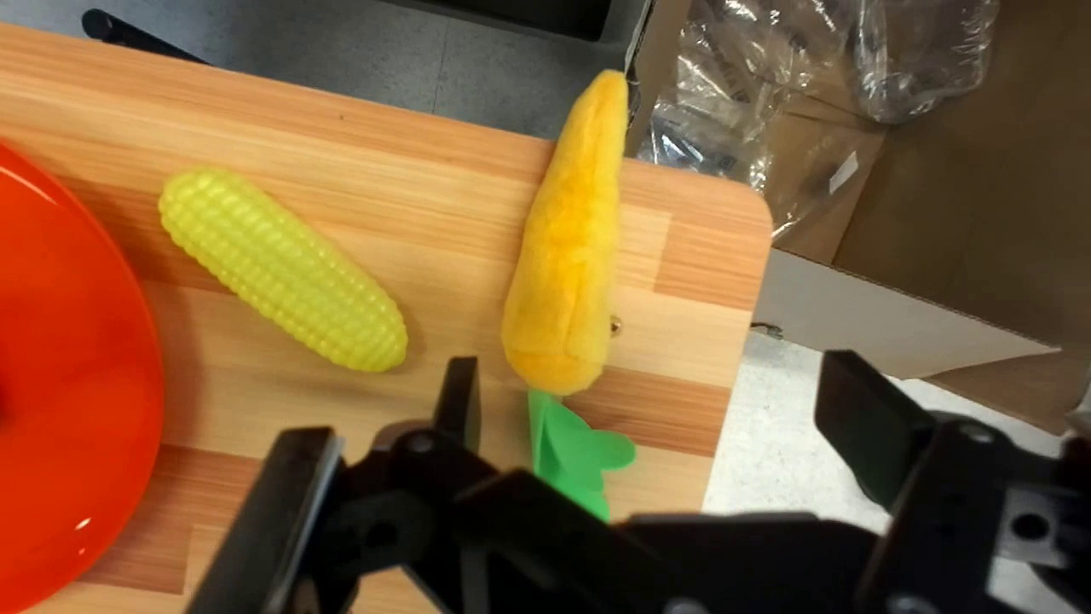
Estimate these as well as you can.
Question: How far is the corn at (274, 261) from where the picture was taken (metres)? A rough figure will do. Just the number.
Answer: 0.19

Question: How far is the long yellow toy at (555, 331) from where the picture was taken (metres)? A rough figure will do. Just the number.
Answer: 0.20

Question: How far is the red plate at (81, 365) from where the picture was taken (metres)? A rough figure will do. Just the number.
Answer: 0.22

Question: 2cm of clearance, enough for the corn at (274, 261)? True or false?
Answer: false

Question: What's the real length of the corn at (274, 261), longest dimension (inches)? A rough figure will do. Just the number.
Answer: 4

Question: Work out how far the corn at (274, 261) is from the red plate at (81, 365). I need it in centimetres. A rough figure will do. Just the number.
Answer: 9

